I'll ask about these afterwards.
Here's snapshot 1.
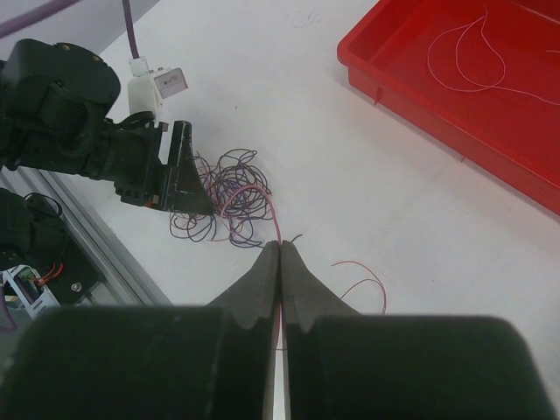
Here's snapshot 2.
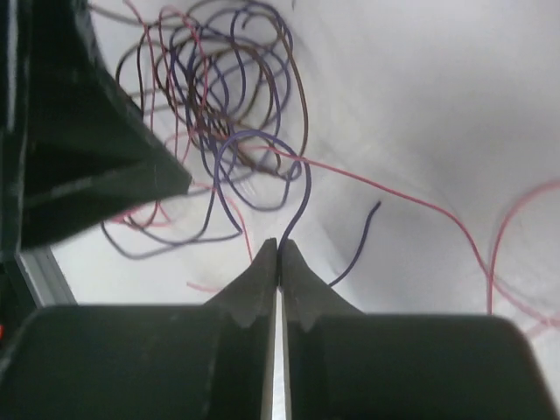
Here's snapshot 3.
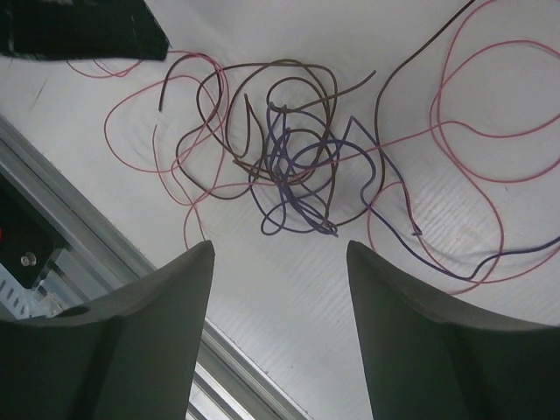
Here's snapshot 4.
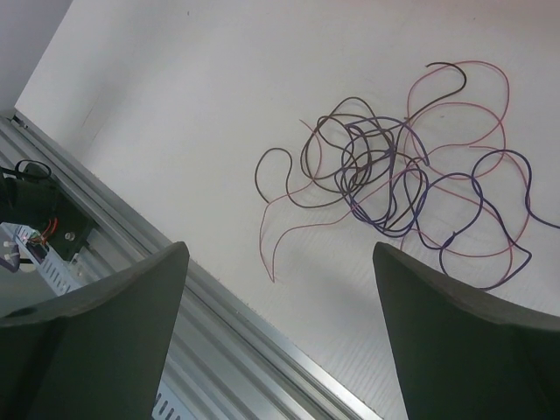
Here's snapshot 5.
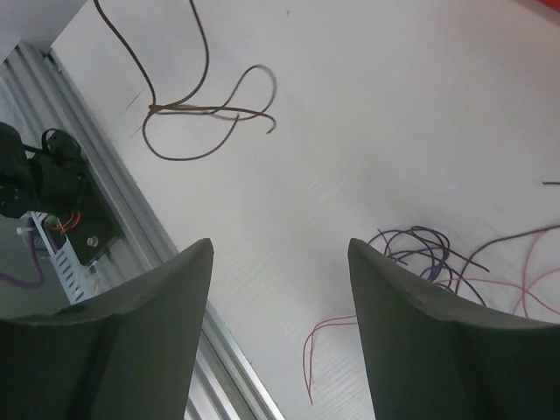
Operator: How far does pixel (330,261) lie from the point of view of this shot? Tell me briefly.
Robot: 325 millimetres from the camera.
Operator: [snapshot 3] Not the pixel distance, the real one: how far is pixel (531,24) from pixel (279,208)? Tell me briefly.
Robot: Roughly 187 millimetres in a straight line.
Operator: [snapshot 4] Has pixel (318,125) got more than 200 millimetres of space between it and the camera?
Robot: Yep
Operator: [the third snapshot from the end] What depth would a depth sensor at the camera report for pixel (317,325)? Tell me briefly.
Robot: Roughly 259 millimetres.
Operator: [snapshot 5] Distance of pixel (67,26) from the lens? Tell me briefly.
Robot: The depth is 529 millimetres.
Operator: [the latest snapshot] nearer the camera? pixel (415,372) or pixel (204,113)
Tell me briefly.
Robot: Pixel (415,372), by the look of it.
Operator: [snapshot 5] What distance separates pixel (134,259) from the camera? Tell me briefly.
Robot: The depth is 407 millimetres.
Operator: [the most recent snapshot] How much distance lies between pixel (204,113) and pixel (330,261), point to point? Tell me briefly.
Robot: My estimate is 229 millimetres.
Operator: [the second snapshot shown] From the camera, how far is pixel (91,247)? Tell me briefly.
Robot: Somewhere near 266 millimetres.
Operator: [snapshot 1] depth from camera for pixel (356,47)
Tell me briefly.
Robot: Depth: 473 millimetres.
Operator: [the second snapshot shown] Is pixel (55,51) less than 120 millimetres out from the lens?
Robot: Yep
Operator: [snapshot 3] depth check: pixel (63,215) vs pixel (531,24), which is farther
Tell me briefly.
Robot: Pixel (63,215) is further away.
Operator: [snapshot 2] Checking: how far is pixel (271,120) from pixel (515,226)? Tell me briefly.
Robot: Straight line: 131 millimetres.
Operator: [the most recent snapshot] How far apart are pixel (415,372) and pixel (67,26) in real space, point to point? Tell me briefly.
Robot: Estimated: 667 millimetres.
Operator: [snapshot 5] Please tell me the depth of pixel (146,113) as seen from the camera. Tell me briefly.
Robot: It's roughly 438 millimetres from the lens.
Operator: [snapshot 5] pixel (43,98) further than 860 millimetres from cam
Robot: Nope
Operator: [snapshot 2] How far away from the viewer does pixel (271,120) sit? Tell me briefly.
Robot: 195 millimetres or so.
